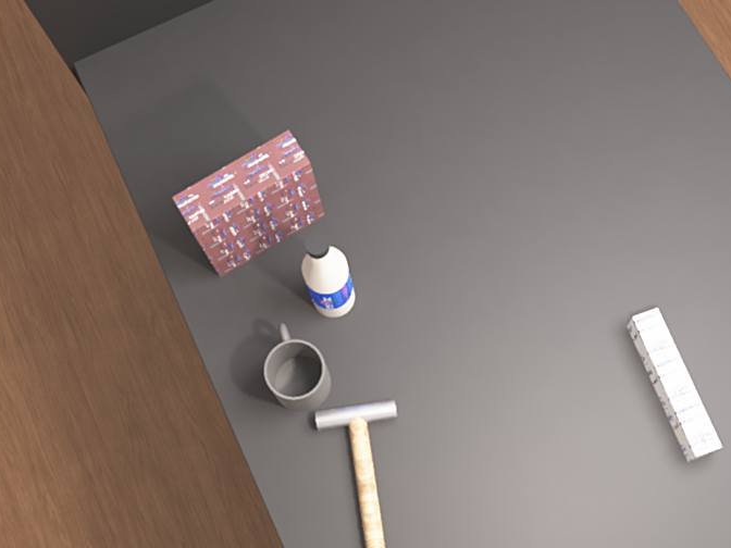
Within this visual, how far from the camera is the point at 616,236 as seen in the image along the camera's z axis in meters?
1.543

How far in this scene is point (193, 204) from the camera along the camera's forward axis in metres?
1.389

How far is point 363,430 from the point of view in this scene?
1.455 metres

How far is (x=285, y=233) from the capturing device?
1.555m

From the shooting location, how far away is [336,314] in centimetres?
152.2

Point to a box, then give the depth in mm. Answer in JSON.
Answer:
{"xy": [673, 385], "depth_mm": 1421}

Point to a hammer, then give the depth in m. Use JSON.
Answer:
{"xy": [362, 458], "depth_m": 1.441}

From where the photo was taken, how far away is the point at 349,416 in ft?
4.787

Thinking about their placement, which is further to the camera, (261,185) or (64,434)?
(64,434)

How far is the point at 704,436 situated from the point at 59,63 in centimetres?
178.6

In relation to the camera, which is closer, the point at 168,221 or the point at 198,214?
the point at 198,214

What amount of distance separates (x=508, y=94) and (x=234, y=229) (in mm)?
484

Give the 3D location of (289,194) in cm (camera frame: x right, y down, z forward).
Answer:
(-10.3, -10.9, 144.7)

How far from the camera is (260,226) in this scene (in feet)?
4.873

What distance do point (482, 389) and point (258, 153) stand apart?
449 mm

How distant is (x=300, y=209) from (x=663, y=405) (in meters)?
0.569

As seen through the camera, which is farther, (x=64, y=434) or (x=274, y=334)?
(x=64, y=434)

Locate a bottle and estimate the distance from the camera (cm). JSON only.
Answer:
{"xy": [326, 276], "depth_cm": 138.2}

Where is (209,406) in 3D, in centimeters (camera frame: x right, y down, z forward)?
(-33.1, 28.0, 225.5)

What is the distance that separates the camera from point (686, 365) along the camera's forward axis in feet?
4.849
